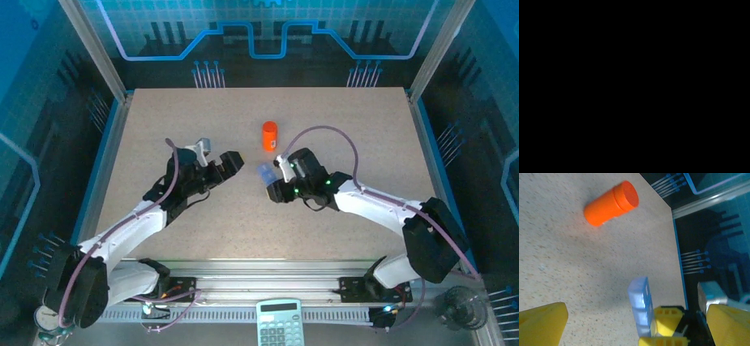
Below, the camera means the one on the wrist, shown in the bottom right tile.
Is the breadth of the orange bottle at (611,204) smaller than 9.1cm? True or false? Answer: True
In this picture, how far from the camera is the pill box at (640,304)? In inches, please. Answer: 6.8in
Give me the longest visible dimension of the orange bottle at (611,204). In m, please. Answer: 0.117m
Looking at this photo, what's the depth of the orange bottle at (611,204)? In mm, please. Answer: 252mm
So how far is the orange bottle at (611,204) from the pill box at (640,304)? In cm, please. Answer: 18.1cm
